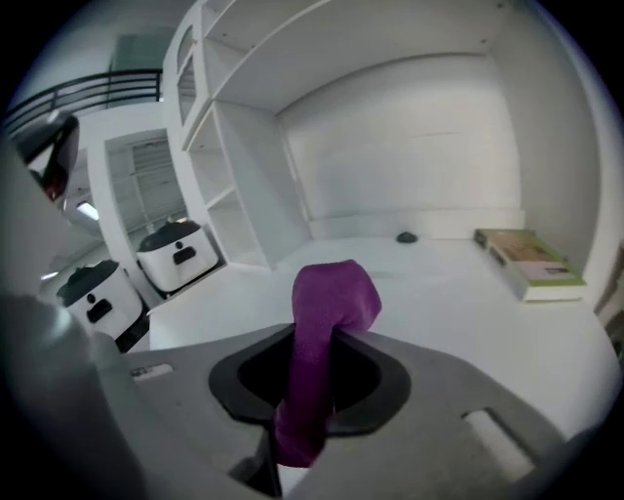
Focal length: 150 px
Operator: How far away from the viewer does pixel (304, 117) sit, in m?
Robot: about 0.381 m
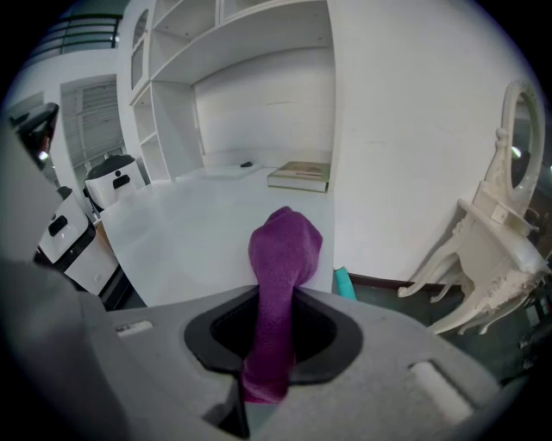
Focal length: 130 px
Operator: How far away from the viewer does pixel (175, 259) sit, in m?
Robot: about 0.148 m
